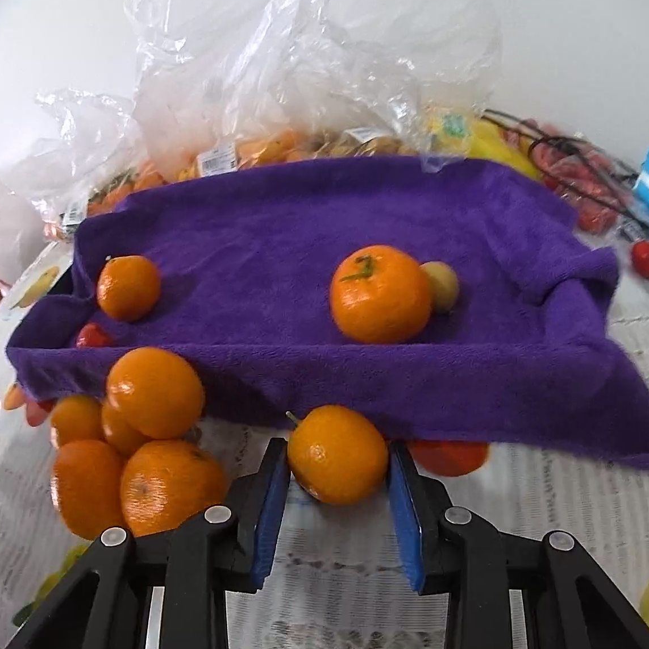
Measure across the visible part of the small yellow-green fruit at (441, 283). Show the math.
Real span ≈ 2.4 cm
Endpoints: (435, 261), (450, 310)
Span in pixels = sqrt((450 - 435)^2 + (310 - 261)^2) = 51 px
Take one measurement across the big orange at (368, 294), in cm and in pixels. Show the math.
Real span ≈ 4.3 cm
Endpoints: (329, 294), (433, 294)
Span in pixels = 433 - 329 = 104 px
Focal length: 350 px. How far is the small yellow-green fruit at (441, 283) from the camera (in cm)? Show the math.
Depth = focal length * real span / span in pixels = 350 * 2.4 / 51 = 16.5 cm
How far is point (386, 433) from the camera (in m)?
0.131
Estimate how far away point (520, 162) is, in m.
0.251
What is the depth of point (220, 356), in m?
0.122
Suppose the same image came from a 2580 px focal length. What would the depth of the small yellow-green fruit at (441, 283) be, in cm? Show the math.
Depth = focal length * real span / span in pixels = 2580 * 2.4 / 51 = 121.4 cm
